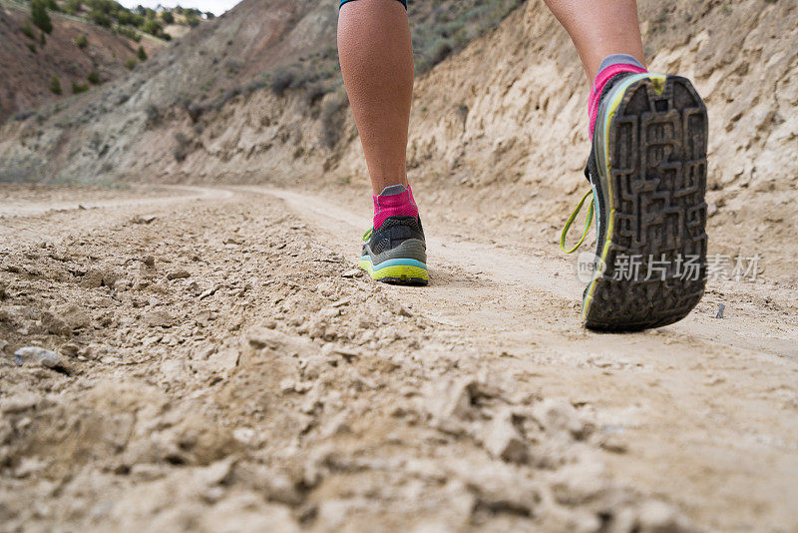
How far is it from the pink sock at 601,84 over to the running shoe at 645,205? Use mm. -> Just about 128 mm.
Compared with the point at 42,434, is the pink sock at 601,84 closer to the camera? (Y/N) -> N
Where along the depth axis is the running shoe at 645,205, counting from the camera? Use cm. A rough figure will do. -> Somewhere near 47 cm.
